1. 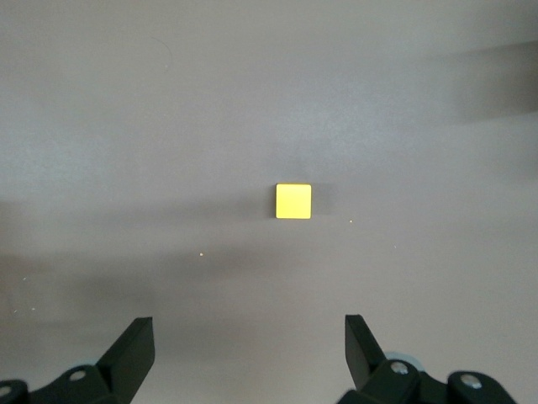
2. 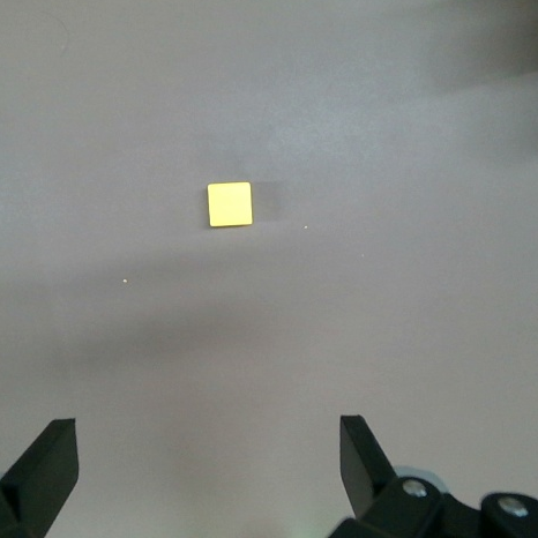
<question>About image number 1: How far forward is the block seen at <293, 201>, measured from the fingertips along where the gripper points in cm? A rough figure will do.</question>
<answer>About 31 cm along the axis.</answer>
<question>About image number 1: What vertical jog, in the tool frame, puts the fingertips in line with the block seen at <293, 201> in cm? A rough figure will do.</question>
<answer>3 cm up.</answer>
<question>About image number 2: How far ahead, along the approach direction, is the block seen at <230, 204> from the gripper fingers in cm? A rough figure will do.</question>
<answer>37 cm ahead.</answer>
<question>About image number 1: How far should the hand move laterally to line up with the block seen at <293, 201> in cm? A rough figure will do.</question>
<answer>Approximately 5 cm right.</answer>
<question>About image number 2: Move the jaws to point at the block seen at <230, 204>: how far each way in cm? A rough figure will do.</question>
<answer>Just 0 cm right and 8 cm up.</answer>
